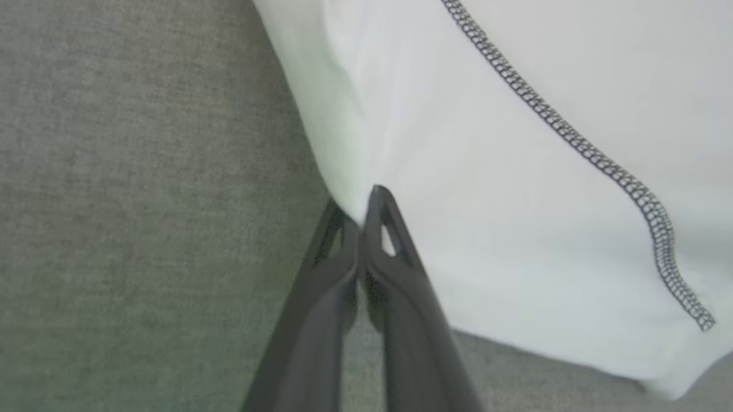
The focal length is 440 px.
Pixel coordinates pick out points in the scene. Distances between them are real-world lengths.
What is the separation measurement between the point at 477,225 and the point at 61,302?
124 millimetres

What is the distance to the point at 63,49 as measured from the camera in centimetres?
10.8

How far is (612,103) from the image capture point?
0.653ft

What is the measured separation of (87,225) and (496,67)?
0.15m

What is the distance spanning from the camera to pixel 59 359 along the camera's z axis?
0.10m

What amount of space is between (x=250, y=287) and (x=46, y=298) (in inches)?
1.87

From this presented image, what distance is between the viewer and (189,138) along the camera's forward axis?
0.385ft

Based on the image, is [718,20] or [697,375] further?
[718,20]

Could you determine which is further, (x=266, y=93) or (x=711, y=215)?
(x=711, y=215)

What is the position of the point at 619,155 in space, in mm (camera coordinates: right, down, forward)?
(109, -22, 191)

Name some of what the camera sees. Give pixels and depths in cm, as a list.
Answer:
- shirt (581, 41): 20.0 cm

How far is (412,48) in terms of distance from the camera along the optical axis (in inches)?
6.10

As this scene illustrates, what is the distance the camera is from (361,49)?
13.8cm

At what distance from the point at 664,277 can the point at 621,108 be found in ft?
0.25

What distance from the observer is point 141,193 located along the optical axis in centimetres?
11.1

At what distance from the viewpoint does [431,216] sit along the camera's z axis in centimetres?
14.6

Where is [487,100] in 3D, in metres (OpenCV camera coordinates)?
(0.047, -0.041, 0.169)

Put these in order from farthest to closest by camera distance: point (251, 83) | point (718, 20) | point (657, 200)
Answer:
1. point (718, 20)
2. point (657, 200)
3. point (251, 83)
